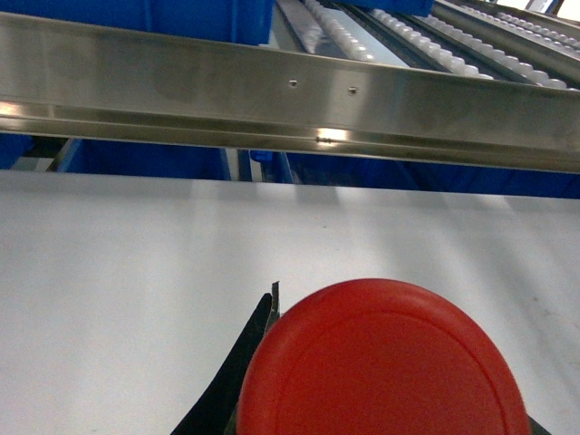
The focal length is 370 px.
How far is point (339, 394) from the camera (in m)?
0.063
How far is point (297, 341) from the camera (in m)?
0.067
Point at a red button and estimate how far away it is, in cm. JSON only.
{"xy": [385, 363], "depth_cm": 6.5}
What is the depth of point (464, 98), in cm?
37.4
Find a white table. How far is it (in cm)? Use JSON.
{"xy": [110, 290], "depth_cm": 33.5}
